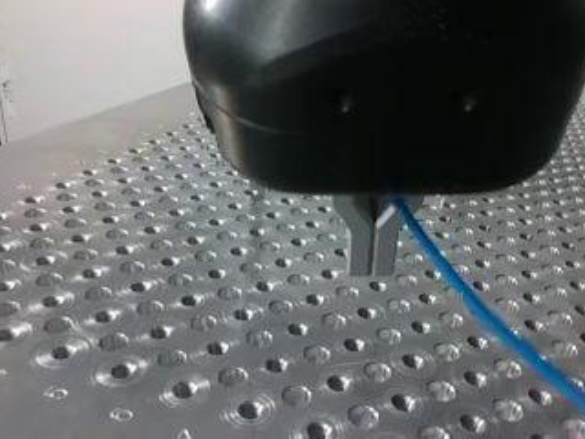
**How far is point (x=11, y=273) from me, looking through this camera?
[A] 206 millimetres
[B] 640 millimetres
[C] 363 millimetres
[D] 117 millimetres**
[A]

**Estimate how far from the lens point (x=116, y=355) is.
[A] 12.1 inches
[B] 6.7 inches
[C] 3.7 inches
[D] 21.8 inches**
[B]

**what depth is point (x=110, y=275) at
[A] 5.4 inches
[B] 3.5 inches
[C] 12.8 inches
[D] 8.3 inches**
[D]

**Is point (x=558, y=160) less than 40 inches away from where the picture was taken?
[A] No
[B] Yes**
[B]

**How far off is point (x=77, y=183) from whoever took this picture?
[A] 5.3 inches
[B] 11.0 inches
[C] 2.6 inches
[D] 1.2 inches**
[B]

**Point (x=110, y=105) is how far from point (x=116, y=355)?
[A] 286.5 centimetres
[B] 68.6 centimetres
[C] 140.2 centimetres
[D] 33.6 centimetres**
[C]

